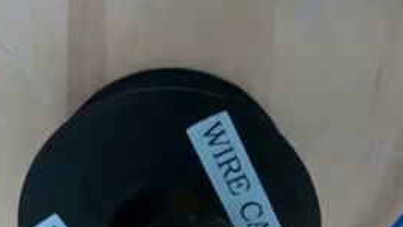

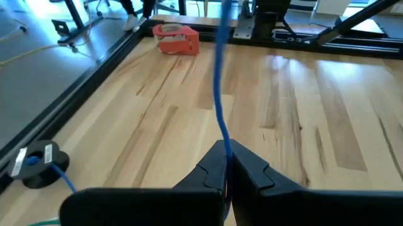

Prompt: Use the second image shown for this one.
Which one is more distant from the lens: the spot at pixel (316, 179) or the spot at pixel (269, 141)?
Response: spot at pixel (269, 141)

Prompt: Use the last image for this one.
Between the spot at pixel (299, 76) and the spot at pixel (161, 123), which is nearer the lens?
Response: spot at pixel (161, 123)

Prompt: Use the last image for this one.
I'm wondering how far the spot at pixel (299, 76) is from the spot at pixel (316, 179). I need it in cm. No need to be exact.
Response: 26

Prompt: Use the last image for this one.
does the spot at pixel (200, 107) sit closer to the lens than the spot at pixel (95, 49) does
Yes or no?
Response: Yes.

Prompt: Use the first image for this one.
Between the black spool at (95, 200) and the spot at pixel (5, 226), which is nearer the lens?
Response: black spool at (95, 200)

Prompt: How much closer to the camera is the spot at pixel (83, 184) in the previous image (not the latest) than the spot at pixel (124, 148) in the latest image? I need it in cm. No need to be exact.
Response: 24

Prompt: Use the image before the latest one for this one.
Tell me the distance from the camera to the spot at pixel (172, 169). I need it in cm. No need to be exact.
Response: 11

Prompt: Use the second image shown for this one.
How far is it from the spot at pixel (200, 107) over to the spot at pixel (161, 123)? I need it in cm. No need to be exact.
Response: 9

